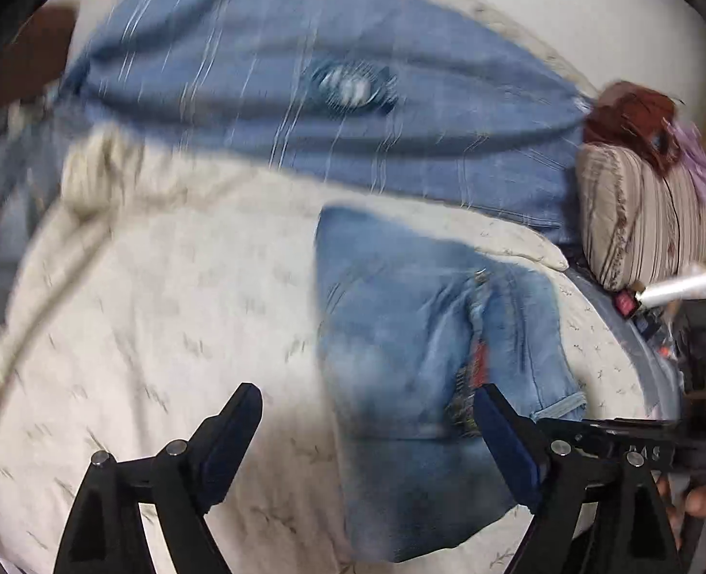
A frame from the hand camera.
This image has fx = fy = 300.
the spot at pixel (267, 336) camera distance: 18.9 cm
cream leaf-print bedspread (x, y): (172, 288)
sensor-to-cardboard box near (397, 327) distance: cardboard box not visible
measured distance the spot at pixel (279, 255) to the spot at pixel (111, 278): 15.8 cm
